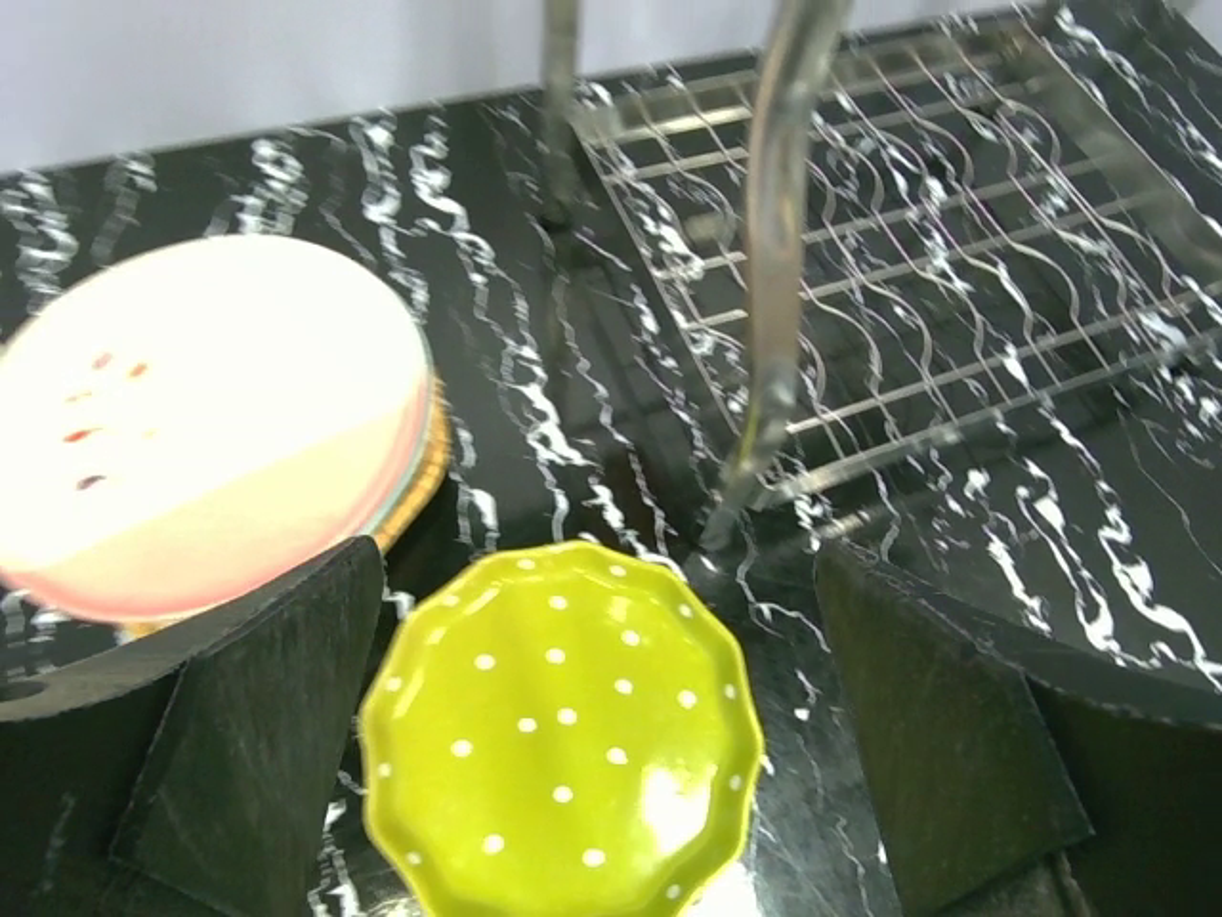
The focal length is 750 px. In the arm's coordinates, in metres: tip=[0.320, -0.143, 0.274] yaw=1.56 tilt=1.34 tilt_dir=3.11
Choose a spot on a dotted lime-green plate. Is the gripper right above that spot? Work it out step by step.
Dotted lime-green plate: pixel (562, 740)
Where the gripper would land: (568, 732)
Error right in the picture: about -0.003 m
Error up in the picture: about -0.004 m
Picture right, in the arm's axes = (cos(yaw), sin(yaw)) = (cos(1.56), sin(1.56)) = (0.011, 1.000)
Picture up, in the arm's axes = (-sin(yaw), cos(yaw)) = (-1.000, 0.011)
Move = error right * picture right + error up * picture up = -0.003 * (0.011, 1.000) + (-0.004) * (-1.000, 0.011) = (0.004, -0.003) m
New position = tip + move = (0.320, -0.143) + (0.004, -0.003) = (0.324, -0.146) m
Distance to move = sqrt(0.004^2 + (-0.003)^2) = 0.005 m
Lined up (within 0.02 m)? 0.005 < 0.02, so yes
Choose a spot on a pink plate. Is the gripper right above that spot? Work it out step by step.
Pink plate: pixel (214, 405)
Where the gripper would land: (568, 732)
Error right in the picture: about -0.175 m
Error up in the picture: about 0.134 m
Picture right, in the arm's axes = (cos(yaw), sin(yaw)) = (cos(1.56), sin(1.56)) = (0.011, 1.000)
Picture up, in the arm's axes = (-sin(yaw), cos(yaw)) = (-1.000, 0.011)
Move = error right * picture right + error up * picture up = -0.175 * (0.011, 1.000) + 0.134 * (-1.000, 0.011) = (-0.136, -0.174) m
New position = tip + move = (0.320, -0.143) + (-0.136, -0.174) = (0.184, -0.317) m
Distance to move = sqrt((-0.136)^2 + (-0.174)^2) = 0.221 m
Lined up (within 0.02 m)? 0.221 >= 0.02, so no
